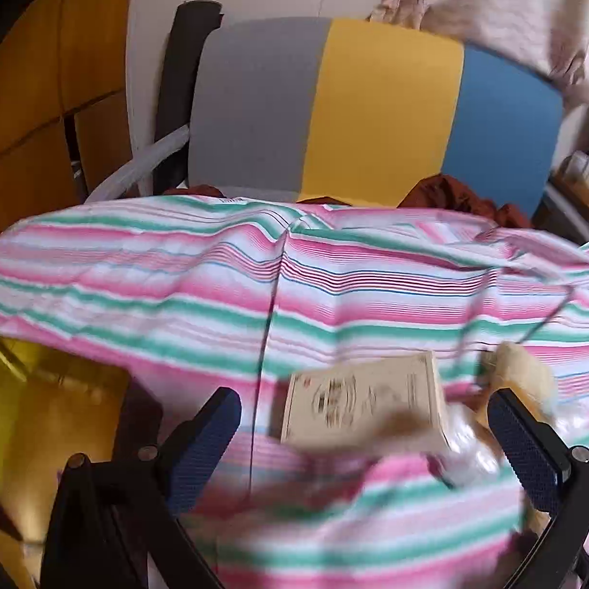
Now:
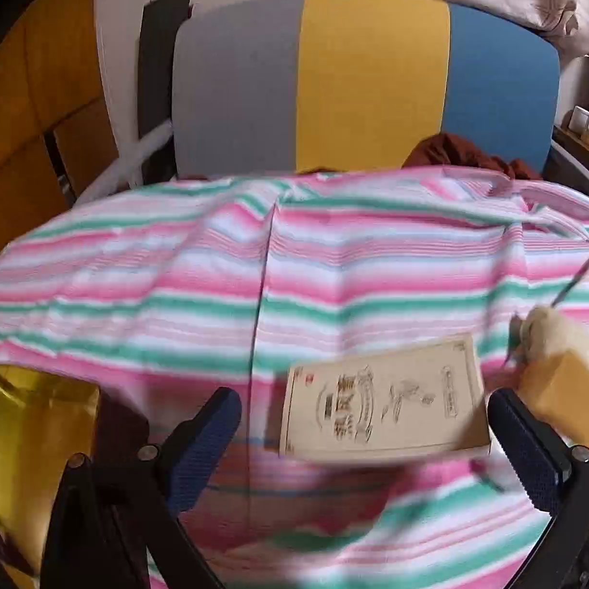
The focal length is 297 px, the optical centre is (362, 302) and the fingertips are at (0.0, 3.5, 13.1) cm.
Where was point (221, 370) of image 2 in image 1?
[234, 370]
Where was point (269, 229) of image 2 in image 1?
[281, 253]
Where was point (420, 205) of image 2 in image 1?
[413, 245]
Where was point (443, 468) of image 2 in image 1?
[410, 463]
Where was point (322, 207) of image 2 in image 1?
[328, 238]
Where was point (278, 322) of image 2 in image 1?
[284, 334]
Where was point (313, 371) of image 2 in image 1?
[310, 376]
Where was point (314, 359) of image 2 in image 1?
[313, 368]
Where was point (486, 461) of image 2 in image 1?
[445, 460]
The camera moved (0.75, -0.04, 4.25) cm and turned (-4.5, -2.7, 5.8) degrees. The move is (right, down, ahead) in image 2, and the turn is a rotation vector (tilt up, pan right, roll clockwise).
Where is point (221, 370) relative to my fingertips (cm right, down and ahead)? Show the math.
Match in image 1: (234, 370)
Lens distortion: significant, but it mostly cancels in the depth
Without the rotation = (234, 370) rotated by (4.5, 2.7, -5.8) degrees = (258, 356)
Shift in x = 258 - 221 = 37 px
Pixels from centre = 258 - 362 = -104 px
Depth = (focal length * move right - pixels from centre * move ahead) / shift = (297 * 0.75 - (-104) * 4.25) / 37 = (222.75 - (-442)) / 37 = 664.75 / 37 = 18.0 cm
Right of the camera: about -9.5 cm
Down from the camera: about 4.6 cm
From the fingertips = (right, down, depth) - fingertips = (-9.5, 4.6, 18.0) - (0.0, 3.5, 13.1) = (-9.5, 1.1, 4.9) cm
Between the fingers? no
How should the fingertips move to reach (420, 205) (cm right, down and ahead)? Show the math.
Match in image 1: (413, 245)
Lens distortion: too large to triangulate
Depth by eye: about 27.7 cm
Right of the camera: about 5.7 cm
Down from the camera: about -9.5 cm
From the fingertips = (right, down, depth) - fingertips = (5.7, -9.5, 27.7) - (0.0, 3.5, 13.1) = (5.7, -13.0, 14.6) cm
Between the fingers? no
